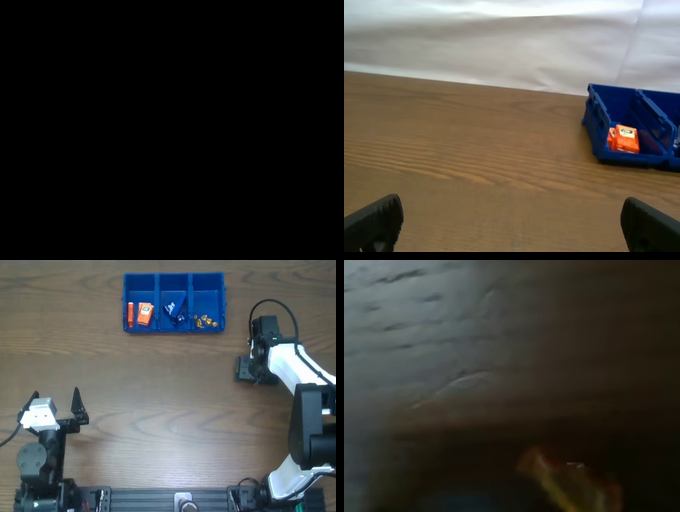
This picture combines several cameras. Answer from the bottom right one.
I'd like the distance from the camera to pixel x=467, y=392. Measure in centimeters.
9.1
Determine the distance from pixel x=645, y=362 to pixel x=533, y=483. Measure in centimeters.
3.1
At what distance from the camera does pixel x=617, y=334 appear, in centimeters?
8.7
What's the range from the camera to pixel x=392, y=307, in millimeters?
87
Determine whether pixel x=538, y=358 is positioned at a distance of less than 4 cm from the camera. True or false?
False
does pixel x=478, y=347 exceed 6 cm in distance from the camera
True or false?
True
